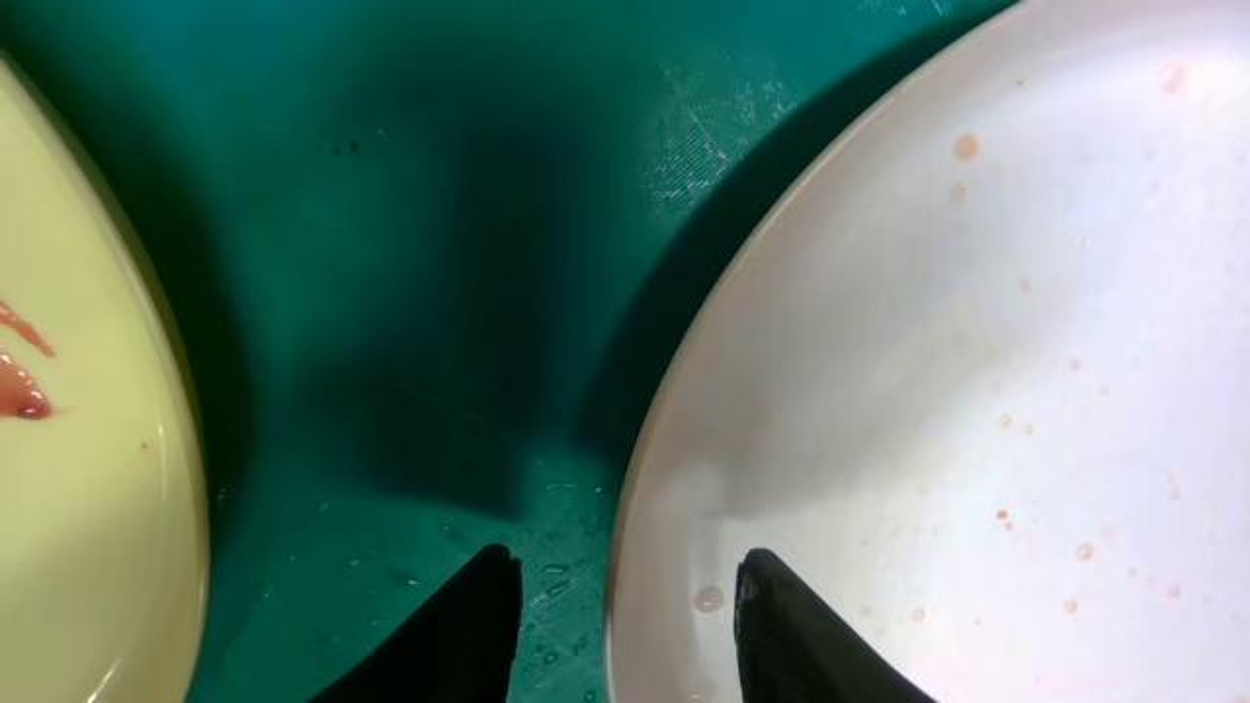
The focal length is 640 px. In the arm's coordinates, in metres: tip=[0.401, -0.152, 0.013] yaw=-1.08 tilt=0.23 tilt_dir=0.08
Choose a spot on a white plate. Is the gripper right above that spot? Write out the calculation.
White plate: at (948, 420)
Where the gripper would land: (618, 557)
Offset right in the picture ≈ 0.052 m
Offset up in the picture ≈ 0.022 m
Picture right, in the arm's axes = (cos(yaw), sin(yaw)) = (cos(-1.08), sin(-1.08)) = (0.471, -0.882)
Picture up, in the arm's axes = (-sin(yaw), cos(yaw)) = (0.882, 0.471)
Move = offset right · picture right + offset up · picture up = 0.052 · (0.471, -0.882) + 0.022 · (0.882, 0.471) = (0.044, -0.036) m
Target = tip + move = (0.401, -0.152) + (0.044, -0.036) = (0.445, -0.188) m
Distance to move = √(0.044² + (-0.036)²) = 0.057 m
Lined up (within 0.02 m)? 0.057 ≥ 0.02, so no
